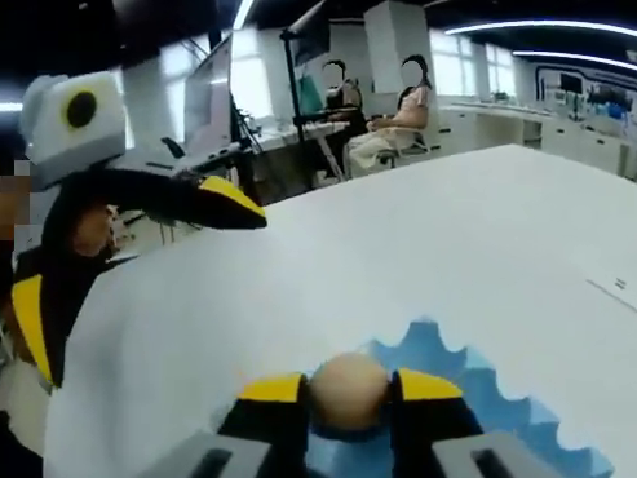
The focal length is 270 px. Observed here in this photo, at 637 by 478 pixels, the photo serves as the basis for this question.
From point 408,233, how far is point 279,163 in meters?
1.76

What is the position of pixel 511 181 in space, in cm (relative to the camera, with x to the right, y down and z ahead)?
(35.7, -11.3, 40.7)

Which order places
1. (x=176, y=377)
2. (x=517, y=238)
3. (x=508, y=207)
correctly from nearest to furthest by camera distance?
(x=176, y=377), (x=517, y=238), (x=508, y=207)

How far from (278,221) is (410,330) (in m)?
0.30

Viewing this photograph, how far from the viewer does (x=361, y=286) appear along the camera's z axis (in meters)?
0.24

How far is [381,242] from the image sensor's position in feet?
1.00

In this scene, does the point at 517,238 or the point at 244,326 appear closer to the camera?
the point at 244,326

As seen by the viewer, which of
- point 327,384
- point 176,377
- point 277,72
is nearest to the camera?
point 327,384

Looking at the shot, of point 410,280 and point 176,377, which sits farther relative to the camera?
point 410,280

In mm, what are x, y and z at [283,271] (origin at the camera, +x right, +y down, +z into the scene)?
(-38, 36, 292)

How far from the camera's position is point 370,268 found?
26.6cm

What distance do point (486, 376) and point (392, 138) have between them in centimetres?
206.8

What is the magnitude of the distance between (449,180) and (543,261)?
11.12 inches

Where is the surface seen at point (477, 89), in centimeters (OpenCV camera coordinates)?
(313.3, -312.0, 422.0)

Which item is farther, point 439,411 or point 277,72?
point 277,72

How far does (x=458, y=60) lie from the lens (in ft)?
12.85

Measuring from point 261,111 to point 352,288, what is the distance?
410.0 cm

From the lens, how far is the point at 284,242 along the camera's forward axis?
1.156 ft

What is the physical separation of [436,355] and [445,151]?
3.36 meters

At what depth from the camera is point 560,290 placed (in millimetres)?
168

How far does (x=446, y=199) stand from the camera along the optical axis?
37.9 cm

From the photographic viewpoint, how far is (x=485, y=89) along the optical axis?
4238 millimetres

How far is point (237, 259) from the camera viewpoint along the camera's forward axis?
33.8 cm
